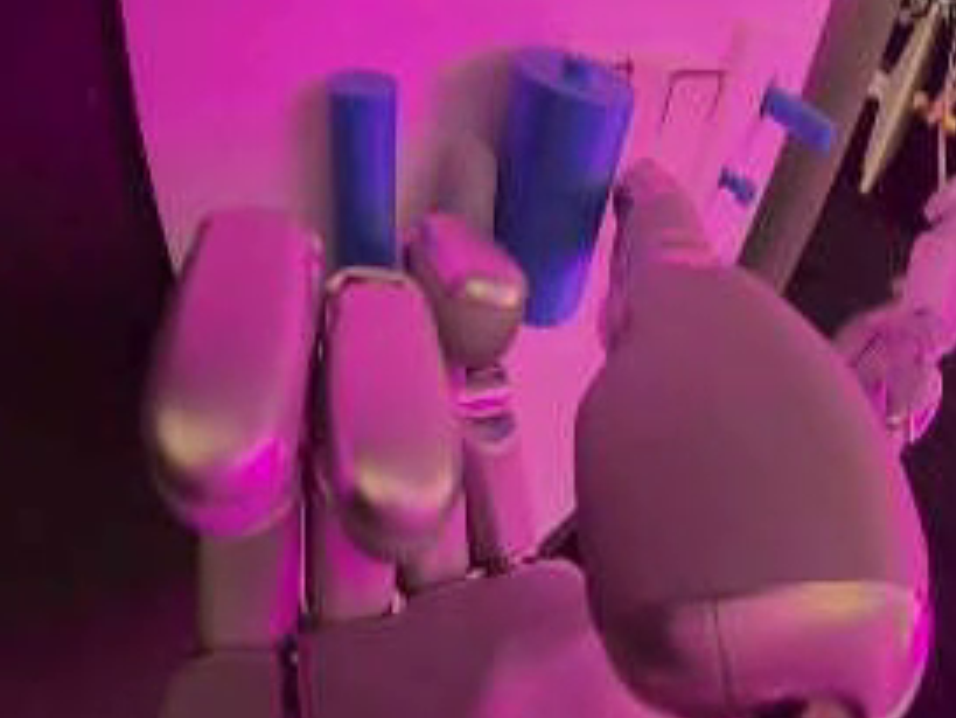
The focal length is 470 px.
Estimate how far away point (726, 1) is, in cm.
18.5
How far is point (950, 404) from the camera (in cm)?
129.7
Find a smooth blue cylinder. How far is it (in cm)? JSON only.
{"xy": [565, 124], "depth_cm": 10.6}
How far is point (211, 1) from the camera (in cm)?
6.8
